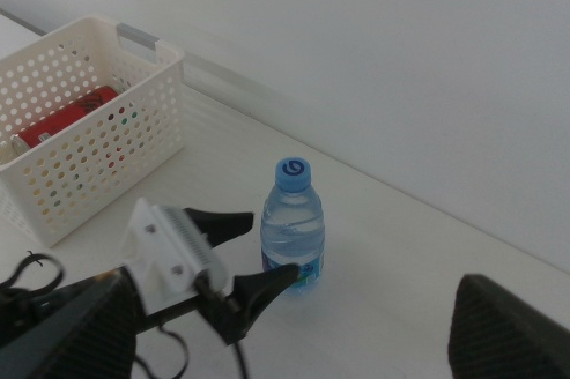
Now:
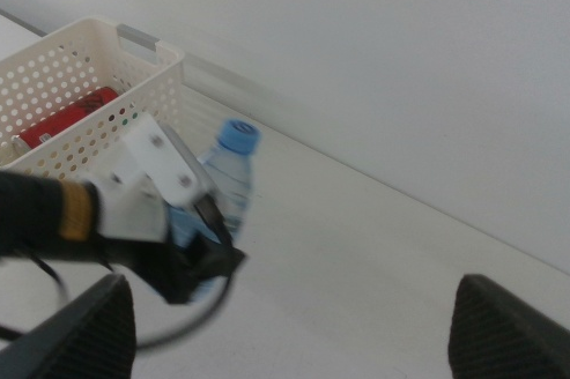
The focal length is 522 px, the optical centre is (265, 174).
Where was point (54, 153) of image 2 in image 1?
[54, 152]
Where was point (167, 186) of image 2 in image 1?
moved
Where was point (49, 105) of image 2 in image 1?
[48, 104]
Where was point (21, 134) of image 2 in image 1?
[20, 133]
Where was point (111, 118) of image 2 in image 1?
[111, 117]
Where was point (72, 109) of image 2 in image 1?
[71, 108]
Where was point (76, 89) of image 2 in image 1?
[76, 88]
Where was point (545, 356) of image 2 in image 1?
on the gripper
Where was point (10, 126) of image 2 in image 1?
[10, 125]
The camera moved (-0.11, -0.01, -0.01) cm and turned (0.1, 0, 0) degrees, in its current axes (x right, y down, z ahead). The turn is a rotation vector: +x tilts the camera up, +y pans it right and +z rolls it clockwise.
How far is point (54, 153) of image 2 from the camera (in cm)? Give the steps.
In image 1: (54, 152)
Lens distortion: small
Corrected for the turn = (54, 152) rotated by (-0.1, 0, 0) degrees = (54, 153)
Parallax in x = 54 - 54 = 0 px, too small to triangulate
Depth: about 52.2 cm
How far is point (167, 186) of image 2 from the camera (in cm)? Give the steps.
In image 1: it moved, so can't triangulate
Depth: about 33.7 cm
